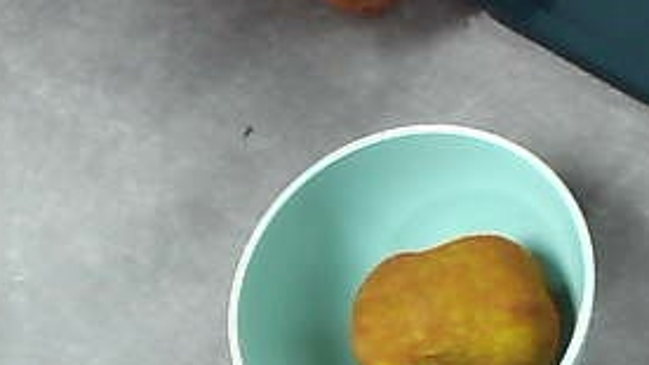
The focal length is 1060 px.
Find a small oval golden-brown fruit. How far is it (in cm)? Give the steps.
Location: (452, 319)
Edges: (354, 352), (554, 300)
Span in pixels = √((554 - 354)² + (352 - 300)²) = 207 px
True span ≈ 6.8 cm
Depth = focal length · true span / span in pixels = 1060 · 6.8 / 207 = 34.8 cm
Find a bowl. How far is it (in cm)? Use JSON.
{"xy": [422, 184], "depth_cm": 37.3}
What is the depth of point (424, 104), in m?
0.426
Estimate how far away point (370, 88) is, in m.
0.437
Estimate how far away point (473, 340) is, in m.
0.333
